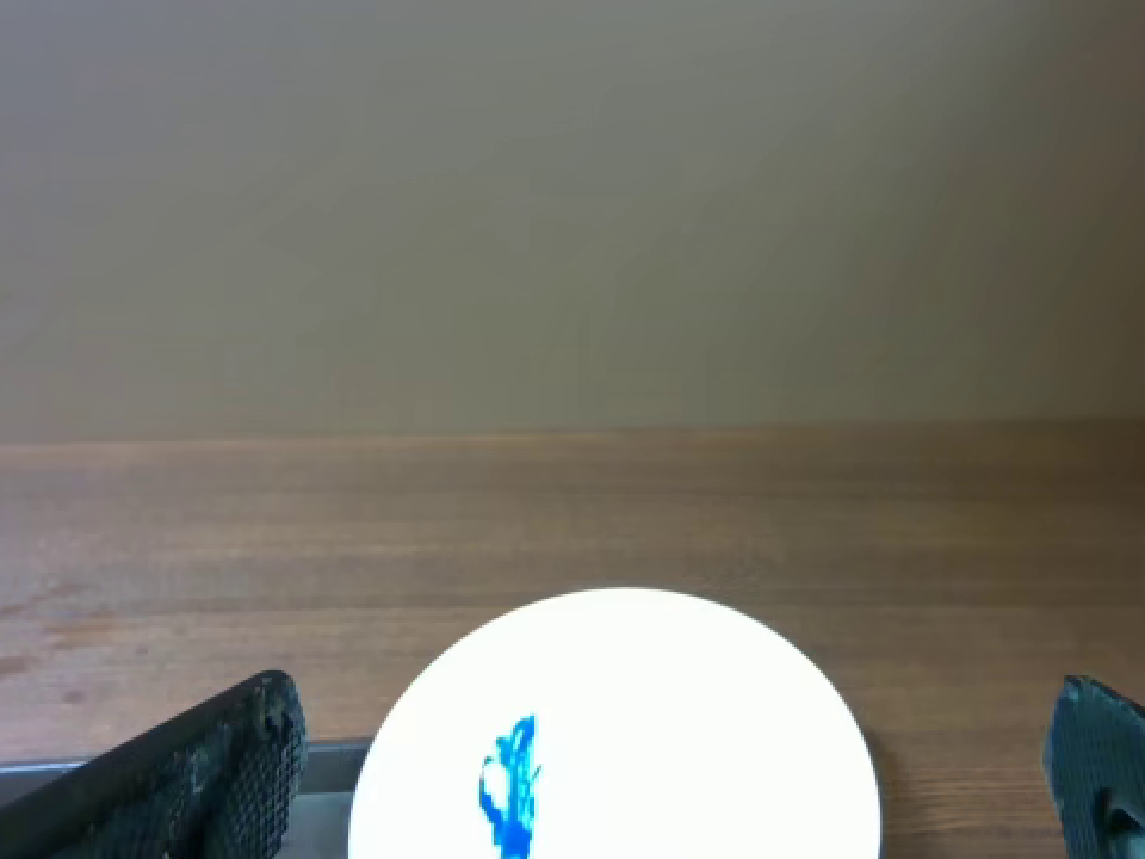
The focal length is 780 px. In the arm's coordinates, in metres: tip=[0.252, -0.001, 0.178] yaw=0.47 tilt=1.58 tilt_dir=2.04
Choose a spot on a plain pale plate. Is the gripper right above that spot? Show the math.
Plain pale plate: at (700, 750)
Where the gripper would land: below the image
Gap right in the image ≈ 0.011 m
Gap up in the image ≈ 0.156 m
Image right, in the arm's axes = (cos(yaw), sin(yaw)) = (cos(0.47), sin(0.47)) = (0.892, 0.453)
Image up, in the arm's axes = (-sin(yaw), cos(yaw)) = (-0.453, 0.892)
Move = gap right · image right + gap up · image up = 0.011 · (0.892, 0.453) + 0.156 · (-0.453, 0.892) = (-0.061, 0.144) m
Goal = tip + move = (0.252, -0.001) + (-0.061, 0.144) = (0.191, 0.143) m
Distance to move = √((-0.061)² + 0.144²) = 0.156 m
Lined up (within 0.02 m)? 0.156 ≥ 0.02, so no
